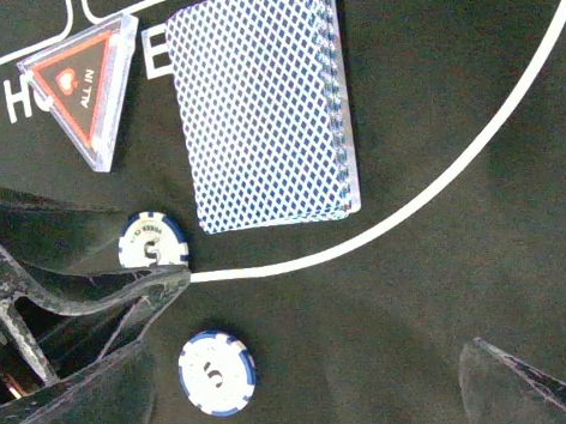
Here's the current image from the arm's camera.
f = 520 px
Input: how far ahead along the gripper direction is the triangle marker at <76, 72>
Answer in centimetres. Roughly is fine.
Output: ~15 cm
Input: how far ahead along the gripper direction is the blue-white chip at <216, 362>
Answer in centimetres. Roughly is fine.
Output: ~4 cm
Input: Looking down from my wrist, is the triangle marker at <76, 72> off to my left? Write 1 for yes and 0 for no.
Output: 1
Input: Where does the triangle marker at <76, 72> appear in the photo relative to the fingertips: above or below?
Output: Above
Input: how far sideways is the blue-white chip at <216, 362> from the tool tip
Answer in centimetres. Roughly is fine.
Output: Left by 4 cm
